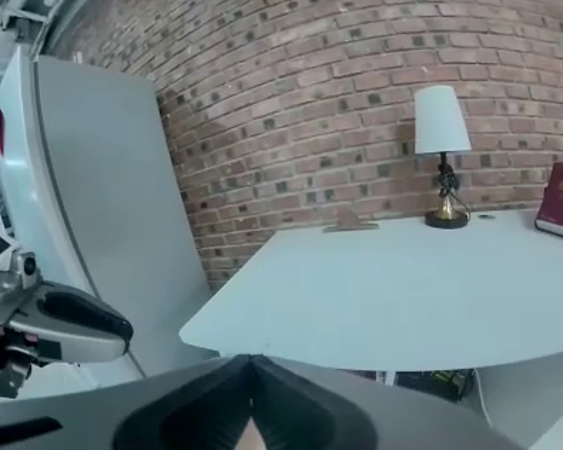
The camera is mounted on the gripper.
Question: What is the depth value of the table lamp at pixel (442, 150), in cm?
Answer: 49.2 centimetres

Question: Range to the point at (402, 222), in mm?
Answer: 678 millimetres

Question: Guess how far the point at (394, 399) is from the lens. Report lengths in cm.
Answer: 4.9 centimetres

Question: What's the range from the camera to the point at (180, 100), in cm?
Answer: 81.3 centimetres

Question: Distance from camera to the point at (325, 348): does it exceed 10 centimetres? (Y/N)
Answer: Y

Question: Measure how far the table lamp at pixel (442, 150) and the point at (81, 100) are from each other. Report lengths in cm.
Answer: 102.3 centimetres

